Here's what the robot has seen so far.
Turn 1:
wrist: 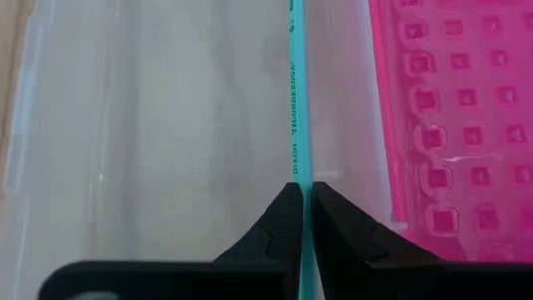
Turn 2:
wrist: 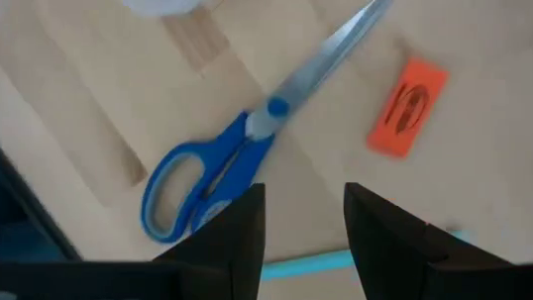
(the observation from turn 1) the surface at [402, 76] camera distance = 140 mm.
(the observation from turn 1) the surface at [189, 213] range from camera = 142 mm.
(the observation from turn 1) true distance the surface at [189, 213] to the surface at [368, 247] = 96 mm.
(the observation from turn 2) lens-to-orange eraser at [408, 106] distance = 158 mm.
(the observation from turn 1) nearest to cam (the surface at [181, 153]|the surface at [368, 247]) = The surface at [368, 247].
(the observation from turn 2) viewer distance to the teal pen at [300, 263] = 197 mm.
